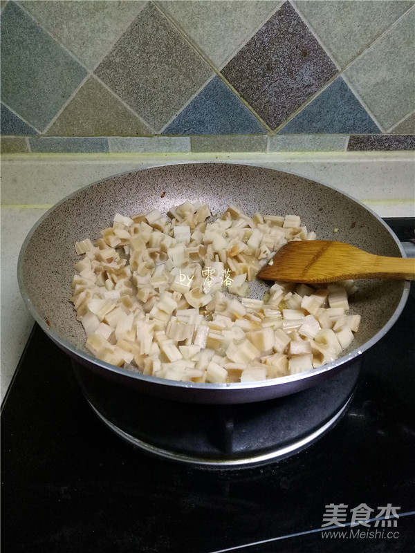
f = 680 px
camera to the stove burner ring at x=220, y=422 distance pls 46.2 centimetres.
